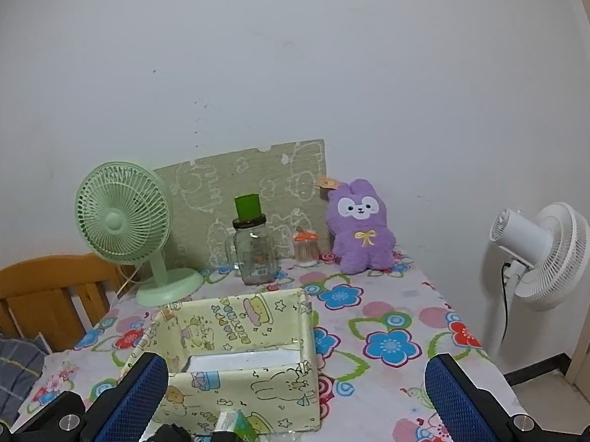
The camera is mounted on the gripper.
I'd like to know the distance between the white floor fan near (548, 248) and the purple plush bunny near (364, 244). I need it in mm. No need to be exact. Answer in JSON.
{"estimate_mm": 474}

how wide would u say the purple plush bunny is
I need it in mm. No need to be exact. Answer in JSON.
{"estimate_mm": 121}

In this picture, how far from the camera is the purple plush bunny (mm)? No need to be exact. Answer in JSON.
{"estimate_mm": 623}

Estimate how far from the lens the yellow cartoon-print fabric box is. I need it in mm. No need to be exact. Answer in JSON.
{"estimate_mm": 267}

